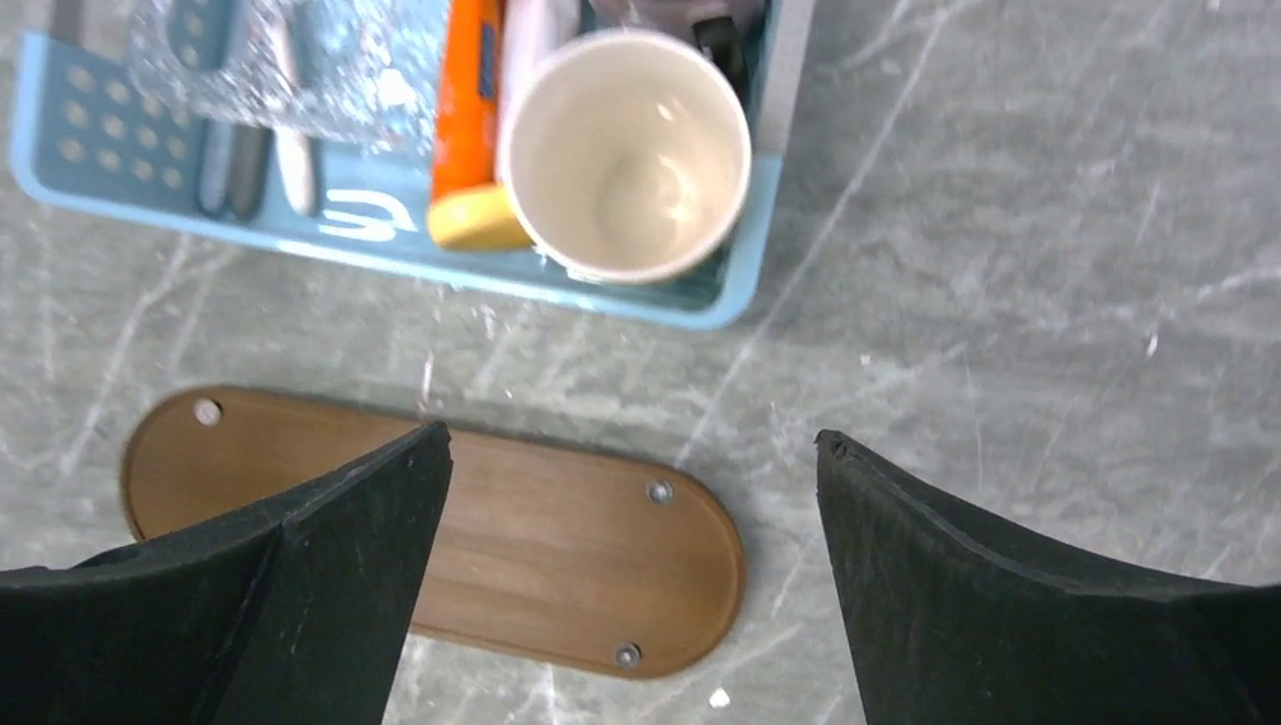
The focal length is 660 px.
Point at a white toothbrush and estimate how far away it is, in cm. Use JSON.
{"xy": [295, 159], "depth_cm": 32.0}
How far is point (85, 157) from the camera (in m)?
0.272
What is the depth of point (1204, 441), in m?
0.298
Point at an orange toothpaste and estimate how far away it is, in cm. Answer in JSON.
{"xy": [469, 68], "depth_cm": 28.7}
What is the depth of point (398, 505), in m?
0.121
